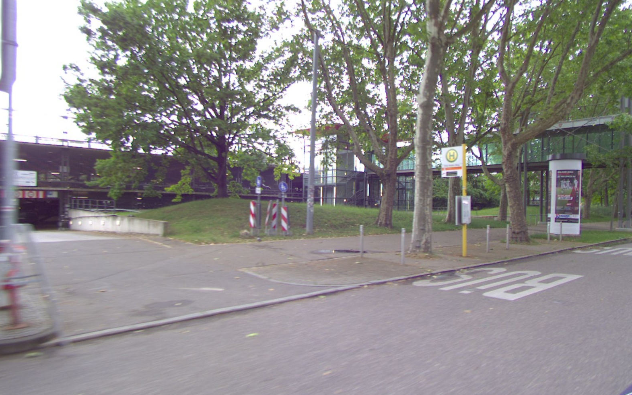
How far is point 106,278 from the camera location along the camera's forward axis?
766 centimetres

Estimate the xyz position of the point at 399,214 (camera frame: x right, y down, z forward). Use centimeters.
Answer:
(574, 114, 2783)

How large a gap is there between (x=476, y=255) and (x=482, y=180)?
6000 centimetres

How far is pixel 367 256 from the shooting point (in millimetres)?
11524

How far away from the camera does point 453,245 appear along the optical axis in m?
15.1

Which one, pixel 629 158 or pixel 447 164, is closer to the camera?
pixel 447 164

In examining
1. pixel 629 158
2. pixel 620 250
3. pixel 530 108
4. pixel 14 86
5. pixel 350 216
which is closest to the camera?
pixel 14 86

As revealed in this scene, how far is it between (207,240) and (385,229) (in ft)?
32.8

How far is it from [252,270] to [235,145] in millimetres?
20385

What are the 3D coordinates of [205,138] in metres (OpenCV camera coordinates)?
(-6.32, -3.21, 22.66)

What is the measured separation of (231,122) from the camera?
806 inches

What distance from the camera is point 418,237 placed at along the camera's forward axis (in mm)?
11784

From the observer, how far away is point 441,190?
5483 cm

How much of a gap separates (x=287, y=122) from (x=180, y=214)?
8.30 m

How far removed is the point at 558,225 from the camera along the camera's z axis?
20123mm

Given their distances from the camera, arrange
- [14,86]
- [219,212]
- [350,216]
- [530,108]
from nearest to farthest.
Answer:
[14,86] < [219,212] < [350,216] < [530,108]

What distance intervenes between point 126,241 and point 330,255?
267 inches

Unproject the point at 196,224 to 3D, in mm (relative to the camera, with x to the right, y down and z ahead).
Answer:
(-5108, 1115, 16787)

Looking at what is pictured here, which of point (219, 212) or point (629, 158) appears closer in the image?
point (219, 212)

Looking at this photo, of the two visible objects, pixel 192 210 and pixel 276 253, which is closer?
pixel 276 253

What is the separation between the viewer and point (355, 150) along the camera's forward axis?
21213mm

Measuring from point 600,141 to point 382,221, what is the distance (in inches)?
779

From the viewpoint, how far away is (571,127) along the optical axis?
1374 inches
